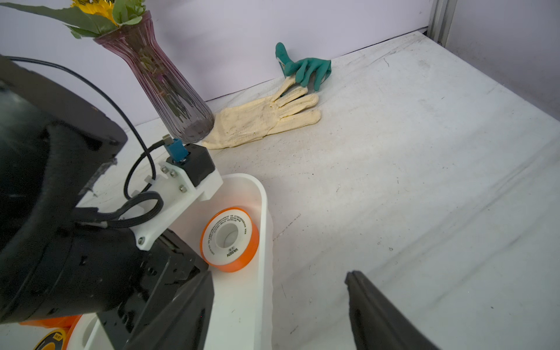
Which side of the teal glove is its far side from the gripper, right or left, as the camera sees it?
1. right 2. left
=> 1
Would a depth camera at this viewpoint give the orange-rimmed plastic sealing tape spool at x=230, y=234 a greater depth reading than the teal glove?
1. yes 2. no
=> 2
